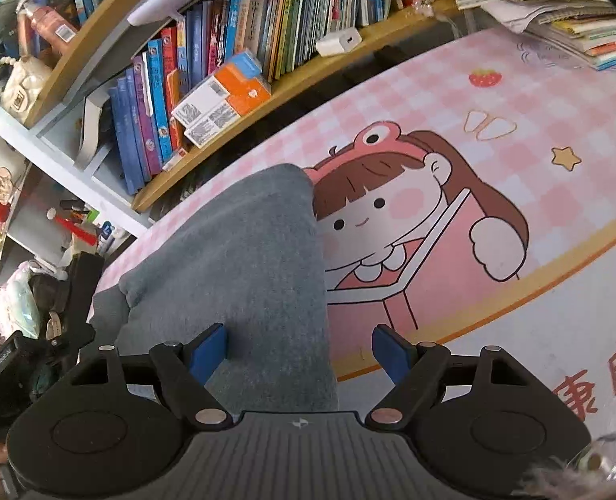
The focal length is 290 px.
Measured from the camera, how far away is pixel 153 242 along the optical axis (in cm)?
46.2

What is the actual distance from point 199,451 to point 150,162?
575 mm

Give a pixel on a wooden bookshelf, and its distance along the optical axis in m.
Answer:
(281, 93), 0.386 m

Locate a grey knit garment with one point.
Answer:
[243, 263]

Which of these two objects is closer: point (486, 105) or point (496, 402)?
point (496, 402)

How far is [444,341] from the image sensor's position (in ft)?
0.50

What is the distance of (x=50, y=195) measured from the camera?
0.69 m

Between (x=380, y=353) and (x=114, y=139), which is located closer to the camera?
(x=380, y=353)

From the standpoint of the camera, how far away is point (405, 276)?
0.19 metres

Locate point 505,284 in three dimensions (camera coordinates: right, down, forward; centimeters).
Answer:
(11.4, 1.9, 14.6)

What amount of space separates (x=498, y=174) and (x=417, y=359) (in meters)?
0.17

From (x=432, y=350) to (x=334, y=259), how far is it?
144mm

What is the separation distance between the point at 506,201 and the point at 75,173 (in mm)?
598

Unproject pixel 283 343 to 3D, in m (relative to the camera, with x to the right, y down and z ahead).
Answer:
(-0.011, 0.043, 0.132)

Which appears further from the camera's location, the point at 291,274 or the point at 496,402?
the point at 291,274

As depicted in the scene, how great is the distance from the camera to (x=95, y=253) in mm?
647

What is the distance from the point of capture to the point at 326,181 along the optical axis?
0.28m

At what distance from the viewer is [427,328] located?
161 millimetres

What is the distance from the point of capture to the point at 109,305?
204mm

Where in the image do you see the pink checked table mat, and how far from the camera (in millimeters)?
(508, 123), 196 millimeters
